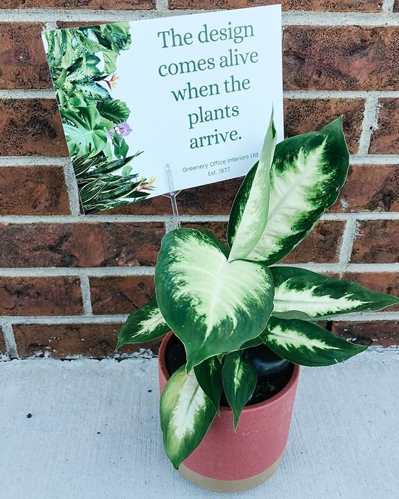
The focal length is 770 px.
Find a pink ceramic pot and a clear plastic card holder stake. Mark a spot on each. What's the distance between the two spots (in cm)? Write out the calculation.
Pink ceramic pot: pixel (243, 445), depth ≈ 71.1 cm
Clear plastic card holder stake: pixel (172, 195), depth ≈ 73.1 cm
Offset across the image ≈ 24.1 cm
Depth offset = 73.1 − 71.1 = 2.0 cm
Distance = √(offset across the image² + depth offset²) = √(24.1² + 2.0²) = 24.2 cm
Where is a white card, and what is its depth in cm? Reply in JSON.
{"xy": [169, 98], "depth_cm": 70.4}
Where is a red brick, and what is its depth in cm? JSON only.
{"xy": [307, 249], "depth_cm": 85.1}
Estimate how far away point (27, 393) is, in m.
0.865
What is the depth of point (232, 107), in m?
0.719
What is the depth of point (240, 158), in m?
0.743
